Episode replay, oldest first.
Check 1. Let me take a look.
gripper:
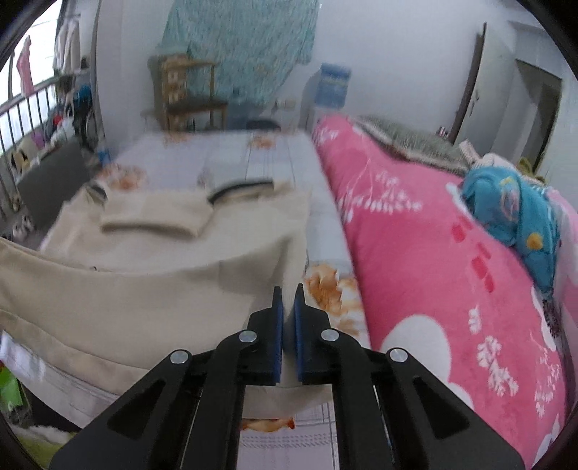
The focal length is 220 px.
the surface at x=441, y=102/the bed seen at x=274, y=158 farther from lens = The surface at x=441, y=102.
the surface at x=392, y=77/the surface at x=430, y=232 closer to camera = The surface at x=430, y=232.
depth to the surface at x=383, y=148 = 57.0 cm.
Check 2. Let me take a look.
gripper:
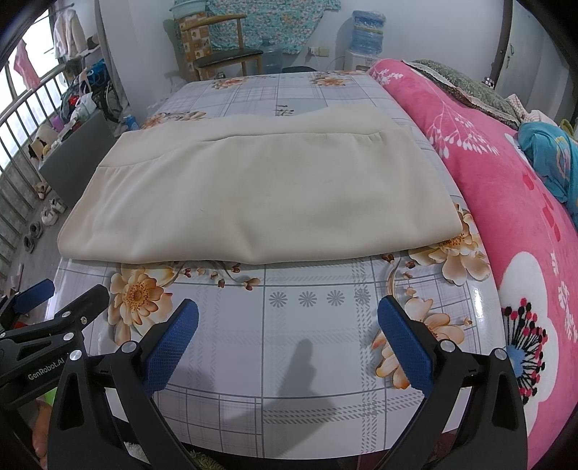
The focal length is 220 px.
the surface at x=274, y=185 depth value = 21.9 cm.
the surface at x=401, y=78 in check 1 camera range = 145.3 cm.
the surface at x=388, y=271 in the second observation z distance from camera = 18.7 cm.
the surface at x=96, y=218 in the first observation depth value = 27.7 cm.
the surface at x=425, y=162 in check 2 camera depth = 22.4 cm.
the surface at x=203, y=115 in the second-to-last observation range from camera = 166.4 cm.
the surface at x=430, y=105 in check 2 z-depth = 34.2 cm.
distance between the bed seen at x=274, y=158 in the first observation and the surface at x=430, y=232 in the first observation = 37.3 cm.
